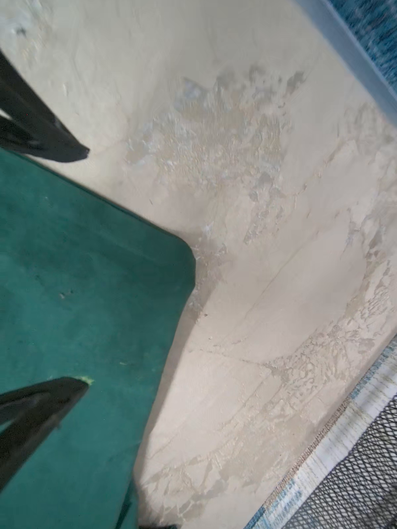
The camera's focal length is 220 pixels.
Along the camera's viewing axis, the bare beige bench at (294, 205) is 19.7 centimetres out.
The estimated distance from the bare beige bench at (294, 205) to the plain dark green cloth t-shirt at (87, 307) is 18.4 centimetres.
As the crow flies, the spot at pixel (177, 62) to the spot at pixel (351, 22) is 18.9 centimetres.
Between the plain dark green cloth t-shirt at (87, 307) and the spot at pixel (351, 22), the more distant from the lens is the spot at pixel (351, 22).
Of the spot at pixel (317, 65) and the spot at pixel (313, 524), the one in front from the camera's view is the spot at pixel (317, 65).
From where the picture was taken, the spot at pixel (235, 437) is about 24.8 centimetres away.
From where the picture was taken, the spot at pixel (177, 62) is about 15.4 centimetres away.
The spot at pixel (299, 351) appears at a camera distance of 23.9 centimetres.
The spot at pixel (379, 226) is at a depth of 22.3 centimetres.
